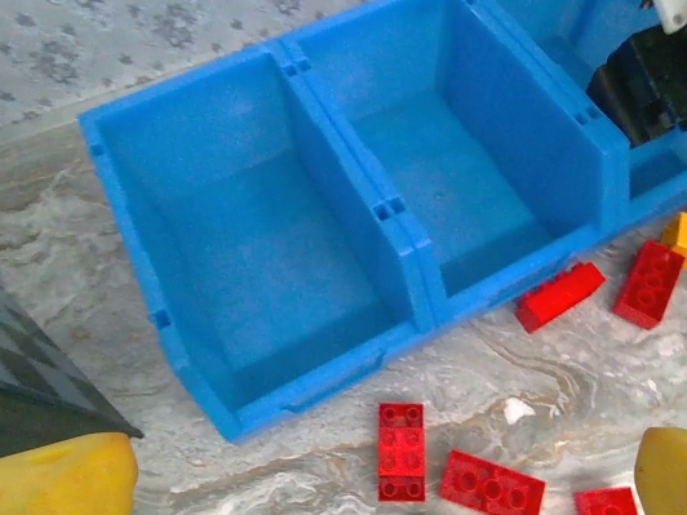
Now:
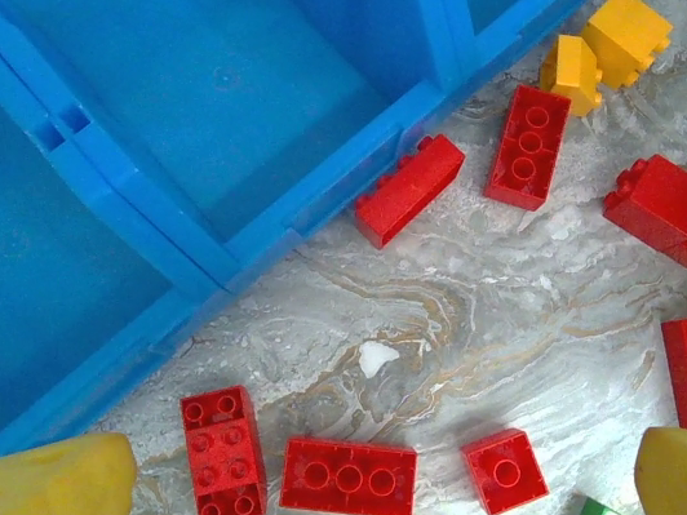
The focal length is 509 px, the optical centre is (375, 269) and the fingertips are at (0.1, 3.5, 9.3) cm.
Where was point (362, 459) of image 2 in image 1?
[504, 477]
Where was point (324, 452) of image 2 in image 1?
[477, 465]
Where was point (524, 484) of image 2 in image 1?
out of view
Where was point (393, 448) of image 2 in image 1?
[528, 475]
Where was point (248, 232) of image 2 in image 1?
[460, 296]
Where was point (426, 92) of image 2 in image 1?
[589, 232]
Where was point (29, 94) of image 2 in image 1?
[372, 187]
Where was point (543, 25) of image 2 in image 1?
[671, 204]
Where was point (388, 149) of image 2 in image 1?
[554, 264]
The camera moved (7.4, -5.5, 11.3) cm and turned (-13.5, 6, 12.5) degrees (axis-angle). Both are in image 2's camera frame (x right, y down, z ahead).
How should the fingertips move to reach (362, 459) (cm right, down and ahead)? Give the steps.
Match in image 1: (504, 477)
Lens distortion: small
With the camera's turn undone = (504, 477) rotated by (13.5, -6, -12.5) degrees = (469, 321)
Disparity in y = 321 - 459 = -138 px
Pixels from centre = 321 - 269 = 52 px
Depth = (focal length × move down - pixels from centre × move ahead) / disparity = (509 × (-5.5) - 52 × 11.3) / (-138) = (-2799.5 - 587.6) / (-138) = -3387.1 / (-138) = 24.5 cm
Right of the camera = (x - centre x) × depth / focal length = (362 - 375) × 24.5 / 509 = -0.6 cm
Down from the camera = (y - centre y) × depth / focal length = (459 - 269) × 24.5 / 509 = 9.1 cm
Offset = (right, down, depth) - fingertips = (-0.6, 9.1, 24.5) - (0.1, 3.5, 9.3) = (-0.7, 5.6, 15.2) cm
If I closed now, would that point be between the fingertips? no
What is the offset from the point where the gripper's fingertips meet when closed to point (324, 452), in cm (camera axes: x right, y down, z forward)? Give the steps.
Match in image 1: (477, 465)
Lens distortion: small
With the camera's turn undone = (477, 465) rotated by (13.5, -6, -12.5) degrees = (443, 316)
Disparity in y = 316 - 452 = -136 px
Pixels from centre = 316 - 269 = 47 px
Depth = (focal length × move down - pixels from centre × move ahead) / disparity = (509 × (-5.5) - 47 × 11.3) / (-136) = (-2799.5 - 531.1) / (-136) = -3330.6 / (-136) = 24.5 cm
Right of the camera = (x - centre x) × depth / focal length = (324 - 375) × 24.5 / 509 = -2.5 cm
Down from the camera = (y - centre y) × depth / focal length = (452 - 269) × 24.5 / 509 = 8.8 cm
Offset = (right, down, depth) - fingertips = (-2.5, 8.8, 24.5) - (0.1, 3.5, 9.3) = (-2.6, 5.3, 15.2) cm
If I closed now, would that point be between the fingertips? no
